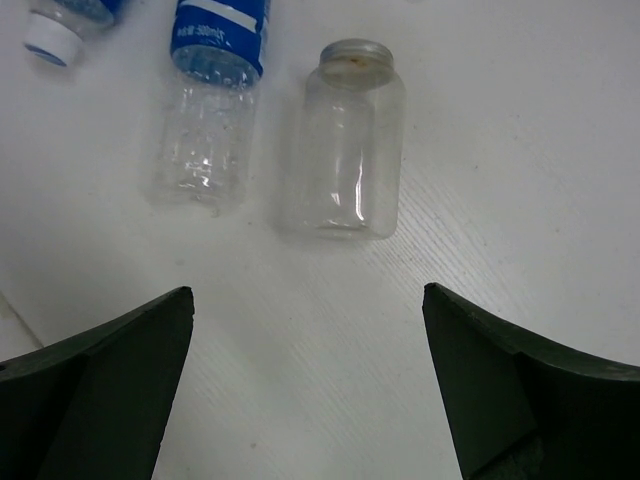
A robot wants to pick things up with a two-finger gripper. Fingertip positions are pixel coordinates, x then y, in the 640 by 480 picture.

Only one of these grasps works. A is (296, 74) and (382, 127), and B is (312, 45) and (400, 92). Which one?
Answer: B

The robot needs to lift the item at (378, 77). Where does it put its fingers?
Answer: [[296, 57], [410, 88]]

